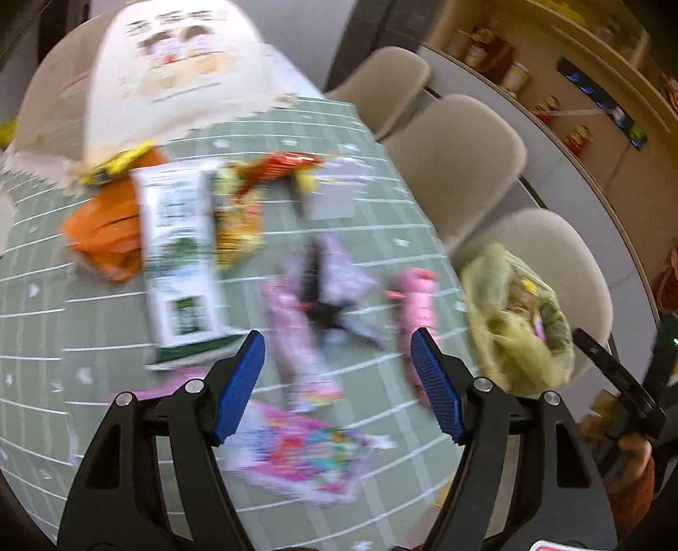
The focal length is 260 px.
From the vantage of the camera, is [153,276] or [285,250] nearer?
[153,276]

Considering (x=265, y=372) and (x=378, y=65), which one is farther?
(x=378, y=65)

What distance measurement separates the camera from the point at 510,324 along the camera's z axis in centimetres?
23.9

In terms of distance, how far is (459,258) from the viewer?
16.76 inches

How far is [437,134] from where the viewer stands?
0.737 m

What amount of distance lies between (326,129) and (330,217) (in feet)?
0.696

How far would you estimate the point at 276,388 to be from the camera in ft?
0.598

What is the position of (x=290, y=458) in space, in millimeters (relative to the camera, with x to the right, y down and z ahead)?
(-34, 139, 153)

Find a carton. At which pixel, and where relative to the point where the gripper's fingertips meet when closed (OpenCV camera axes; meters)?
(180, 258), offset (-0.111, -0.043, 0.032)

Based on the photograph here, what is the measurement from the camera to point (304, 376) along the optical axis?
17.6cm

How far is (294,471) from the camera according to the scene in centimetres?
14.9

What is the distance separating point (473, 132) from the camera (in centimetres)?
65.2

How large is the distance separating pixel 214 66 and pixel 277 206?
0.933 feet

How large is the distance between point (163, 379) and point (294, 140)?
345 millimetres

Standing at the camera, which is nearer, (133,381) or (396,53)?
(133,381)

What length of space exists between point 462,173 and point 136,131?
82.8 cm

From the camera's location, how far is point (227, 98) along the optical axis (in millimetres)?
329

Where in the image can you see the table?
[106,313]

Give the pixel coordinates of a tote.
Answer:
(178, 71)

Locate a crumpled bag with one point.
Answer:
(101, 233)

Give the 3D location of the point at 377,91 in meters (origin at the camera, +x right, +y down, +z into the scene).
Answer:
(0.192, -0.828, 0.989)
